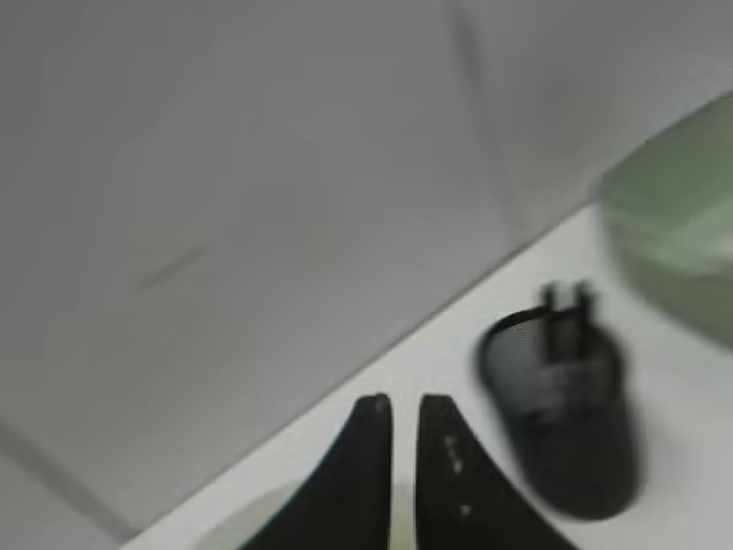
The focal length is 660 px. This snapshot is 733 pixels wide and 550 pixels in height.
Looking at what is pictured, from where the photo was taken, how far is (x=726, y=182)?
55.9cm

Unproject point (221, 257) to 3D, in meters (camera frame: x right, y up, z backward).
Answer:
(-0.097, 0.012, -0.446)

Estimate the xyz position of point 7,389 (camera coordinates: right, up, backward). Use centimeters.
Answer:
(-20.8, -6.6, -39.6)

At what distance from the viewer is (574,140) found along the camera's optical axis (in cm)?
60.6

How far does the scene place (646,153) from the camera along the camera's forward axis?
0.542 metres

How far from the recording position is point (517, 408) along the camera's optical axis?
0.351 metres

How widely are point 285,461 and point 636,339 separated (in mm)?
266

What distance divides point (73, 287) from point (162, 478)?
161 mm

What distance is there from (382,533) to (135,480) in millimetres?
420

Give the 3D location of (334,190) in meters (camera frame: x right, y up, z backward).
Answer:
(-0.023, 0.061, -0.476)

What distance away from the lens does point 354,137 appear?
1.535 feet

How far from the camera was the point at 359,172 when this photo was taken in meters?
0.482

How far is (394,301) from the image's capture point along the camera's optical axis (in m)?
0.550

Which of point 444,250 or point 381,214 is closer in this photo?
point 381,214

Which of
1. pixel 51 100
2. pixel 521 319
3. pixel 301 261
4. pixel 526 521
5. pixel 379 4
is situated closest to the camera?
pixel 526 521

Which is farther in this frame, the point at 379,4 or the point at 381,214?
the point at 381,214

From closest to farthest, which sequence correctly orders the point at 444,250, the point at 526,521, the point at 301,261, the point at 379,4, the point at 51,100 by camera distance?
the point at 526,521 → the point at 51,100 → the point at 379,4 → the point at 301,261 → the point at 444,250

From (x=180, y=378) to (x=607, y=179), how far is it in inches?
14.22

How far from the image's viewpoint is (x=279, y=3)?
0.401 meters

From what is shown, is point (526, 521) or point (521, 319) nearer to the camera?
point (526, 521)

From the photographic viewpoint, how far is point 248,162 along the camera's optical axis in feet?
1.409

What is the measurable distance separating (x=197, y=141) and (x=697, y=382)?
35.5 cm

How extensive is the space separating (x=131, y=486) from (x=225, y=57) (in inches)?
11.54
